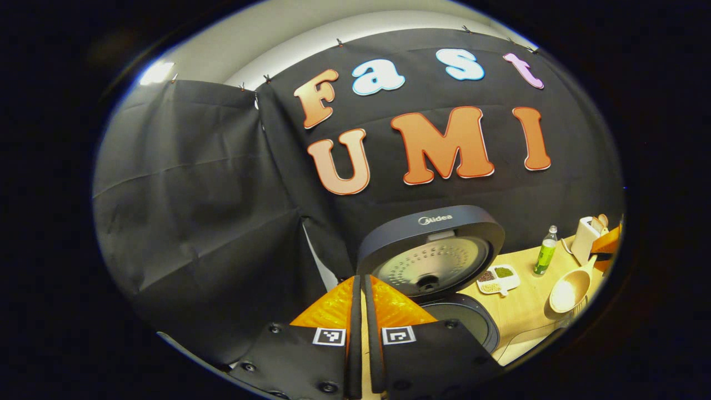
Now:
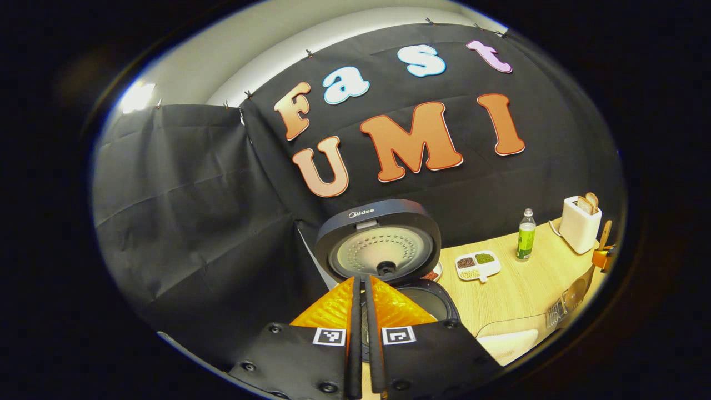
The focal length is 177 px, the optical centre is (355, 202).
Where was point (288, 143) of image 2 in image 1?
[304, 131]
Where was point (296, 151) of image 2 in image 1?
[313, 141]
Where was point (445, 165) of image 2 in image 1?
[475, 174]
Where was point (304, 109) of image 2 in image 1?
[329, 97]
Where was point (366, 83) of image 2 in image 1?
[401, 78]
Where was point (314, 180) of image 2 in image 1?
[330, 175]
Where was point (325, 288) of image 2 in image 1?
[324, 288]
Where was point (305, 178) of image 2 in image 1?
[320, 171]
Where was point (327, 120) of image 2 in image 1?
[353, 111]
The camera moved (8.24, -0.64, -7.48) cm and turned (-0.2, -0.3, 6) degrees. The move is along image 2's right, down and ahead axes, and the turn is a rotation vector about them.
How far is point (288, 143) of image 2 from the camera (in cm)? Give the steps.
Match in image 1: (304, 131)
Lens distortion: too large to triangulate
Depth ≈ 90.7 cm
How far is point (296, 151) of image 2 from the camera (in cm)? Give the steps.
Match in image 1: (313, 141)
Lens distortion: too large to triangulate
Depth ≈ 90.5 cm
